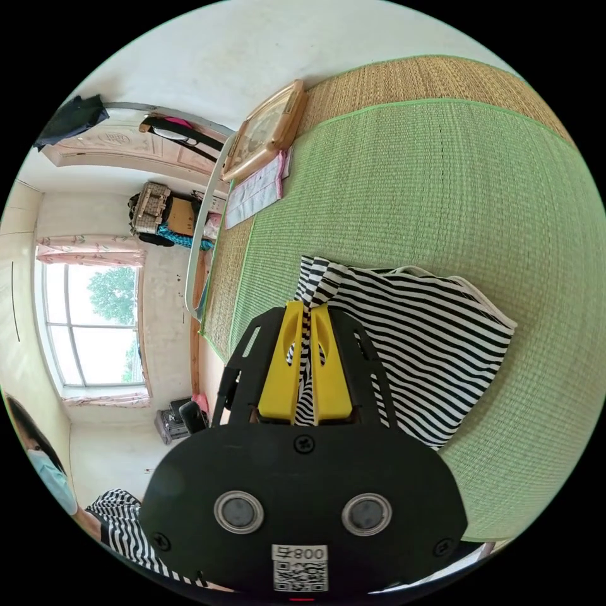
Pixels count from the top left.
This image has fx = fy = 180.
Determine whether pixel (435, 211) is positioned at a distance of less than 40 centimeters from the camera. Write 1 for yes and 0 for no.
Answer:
1
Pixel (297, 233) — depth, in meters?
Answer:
0.408 meters
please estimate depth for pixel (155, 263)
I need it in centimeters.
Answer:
214.2 centimeters
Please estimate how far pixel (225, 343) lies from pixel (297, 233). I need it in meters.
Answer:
0.502 meters
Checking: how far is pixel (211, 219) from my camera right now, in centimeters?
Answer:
185.0 centimeters
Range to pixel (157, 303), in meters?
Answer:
2.337 meters
